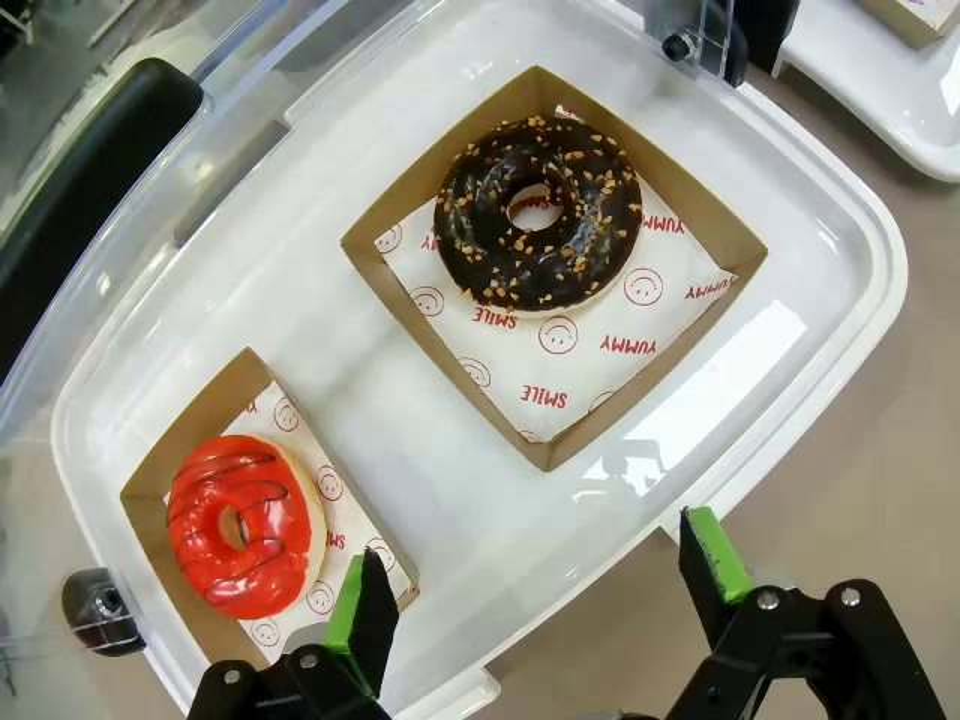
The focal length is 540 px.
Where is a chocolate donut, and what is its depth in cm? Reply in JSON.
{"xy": [504, 266], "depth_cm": 21.8}
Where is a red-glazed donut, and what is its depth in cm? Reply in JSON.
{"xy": [242, 480], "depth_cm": 23.6}
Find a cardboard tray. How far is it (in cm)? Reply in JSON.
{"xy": [534, 90], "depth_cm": 23.6}
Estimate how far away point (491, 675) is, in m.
0.232
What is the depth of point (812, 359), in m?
0.204
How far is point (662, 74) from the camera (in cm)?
24.0
